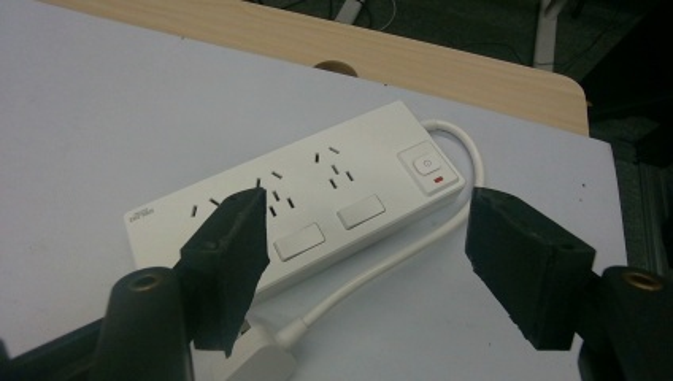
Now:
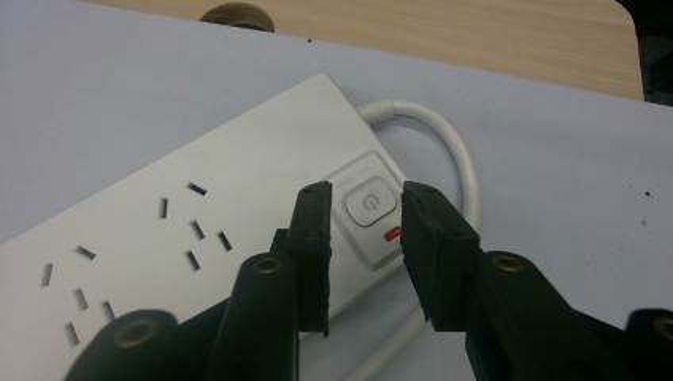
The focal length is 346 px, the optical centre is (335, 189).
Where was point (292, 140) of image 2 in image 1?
[384, 132]
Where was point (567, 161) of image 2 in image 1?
[537, 163]
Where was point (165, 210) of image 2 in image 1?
[318, 159]
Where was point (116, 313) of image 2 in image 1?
[294, 204]
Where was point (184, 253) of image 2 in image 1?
[329, 180]
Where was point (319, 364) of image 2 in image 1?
[392, 253]
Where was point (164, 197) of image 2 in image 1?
[316, 153]
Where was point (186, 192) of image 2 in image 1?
[328, 151]
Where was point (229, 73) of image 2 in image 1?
[338, 98]
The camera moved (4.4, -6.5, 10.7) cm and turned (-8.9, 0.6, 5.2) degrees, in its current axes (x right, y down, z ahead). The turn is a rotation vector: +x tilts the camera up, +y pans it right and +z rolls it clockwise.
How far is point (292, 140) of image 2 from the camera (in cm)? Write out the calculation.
Match in image 1: (384, 132)
Lens distortion: small
Without the rotation = (384, 132) rotated by (8.9, -0.6, -5.2) degrees = (374, 71)
Parallax in x = 374 - 292 = 82 px
Pixels from centre = 374 - 335 = 39 px
Depth = (focal length * move right - pixels from centre * move ahead) / parallax = (346 * 4.4 - 39 * 10.7) / 82 = (1522.4 - 417.3) / 82 = 1105.1 / 82 = 13.5 cm
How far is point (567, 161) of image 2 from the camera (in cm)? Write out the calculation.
Match in image 1: (537, 163)
Lens distortion: small
Without the rotation = (537, 163) rotated by (8.9, -0.6, -5.2) degrees = (532, 90)
Parallax in y = 90 - 161 = -71 px
Pixels from centre = 90 - 189 = -99 px
Depth = (focal length * move down - pixels from centre * move ahead) / parallax = (346 * (-6.5) - (-99) * 10.7) / (-71) = (-2249 - (-1059.3)) / (-71) = -1189.7 / (-71) = 16.8 cm
